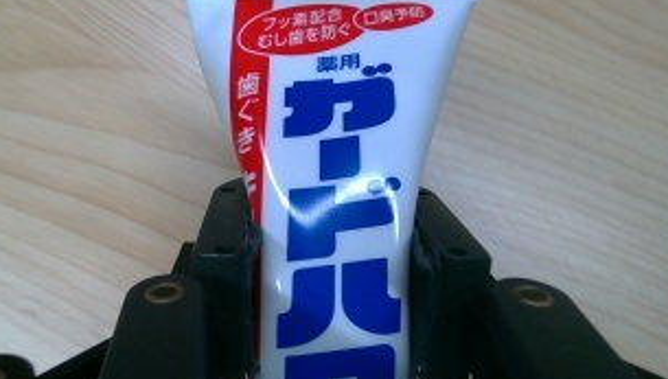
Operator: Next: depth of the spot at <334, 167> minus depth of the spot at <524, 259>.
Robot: -5.6 cm, approximately.
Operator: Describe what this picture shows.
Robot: A black gripper holds a white toothpaste tube with blue Japanese lettering and a red stripe, above a light wood-grain surface.
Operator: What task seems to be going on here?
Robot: Gripping a tube of toothpaste
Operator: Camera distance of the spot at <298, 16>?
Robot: It's 8.5 cm away.
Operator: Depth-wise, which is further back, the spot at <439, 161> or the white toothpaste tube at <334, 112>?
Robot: The spot at <439, 161>, it's more distant.
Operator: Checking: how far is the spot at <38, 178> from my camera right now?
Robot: Looks like 13.4 cm.
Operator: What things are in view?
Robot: There is a white tube with blue and red printing, a pair of black gripper jaws and a light wood-grain surface.
